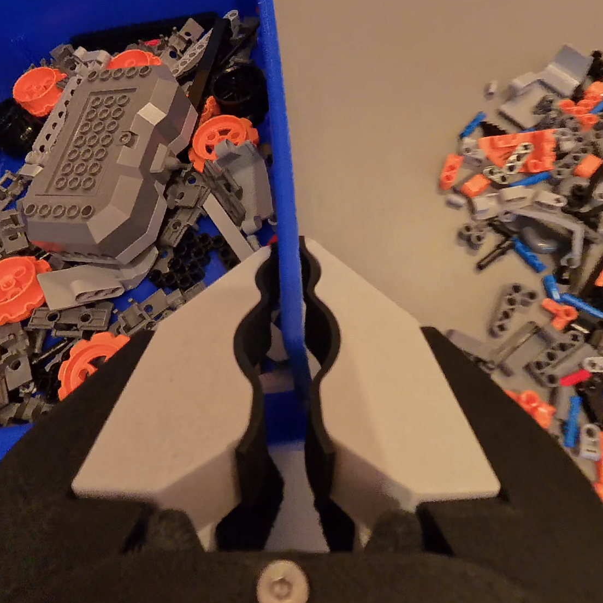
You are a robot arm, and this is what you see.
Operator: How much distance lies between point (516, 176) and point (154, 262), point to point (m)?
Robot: about 0.216 m
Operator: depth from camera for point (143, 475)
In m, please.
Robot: about 0.065 m
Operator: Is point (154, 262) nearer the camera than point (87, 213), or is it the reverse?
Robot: point (87, 213)
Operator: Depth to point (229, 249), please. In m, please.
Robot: about 0.224 m
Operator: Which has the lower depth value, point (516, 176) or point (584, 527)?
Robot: point (584, 527)
